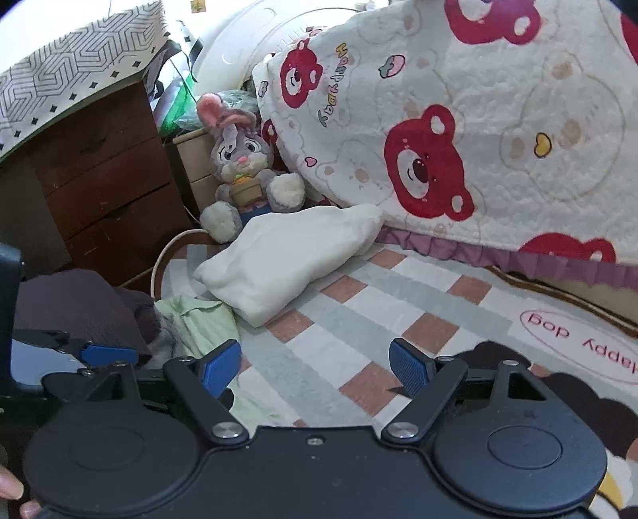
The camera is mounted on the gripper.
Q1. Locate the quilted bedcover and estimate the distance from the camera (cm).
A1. (479, 120), 40.1cm

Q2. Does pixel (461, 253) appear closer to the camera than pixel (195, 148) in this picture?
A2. Yes

